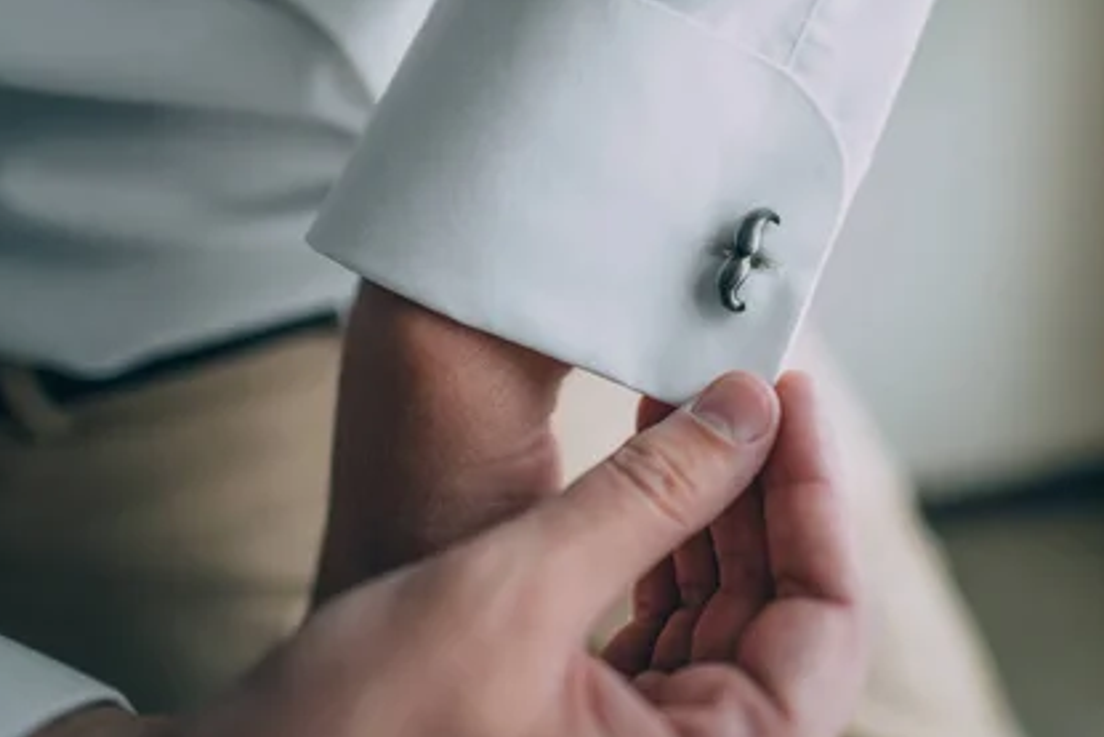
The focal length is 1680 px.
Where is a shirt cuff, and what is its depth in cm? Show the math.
Position in the image: (589, 179)
Edges: (381, 110), (823, 259)
Size in the image = √((823 − 381)² + (259 − 110)²) = 466 px
True size ≈ 9.1 cm
Depth = focal length × true size / size in the image = 1680 × 9.1 / 466 = 32.8 cm
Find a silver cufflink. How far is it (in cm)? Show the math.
Position in the image: (743, 256)
Edges: (724, 307), (764, 208)
Size in the image = √((764 − 724)² + (307 − 208)²) = 107 px
True size ≈ 2.1 cm
Depth = focal length × true size / size in the image = 1680 × 2.1 / 107 = 33.0 cm
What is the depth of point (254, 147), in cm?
39.6
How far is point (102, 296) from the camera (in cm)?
40.9
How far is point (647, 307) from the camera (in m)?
0.34
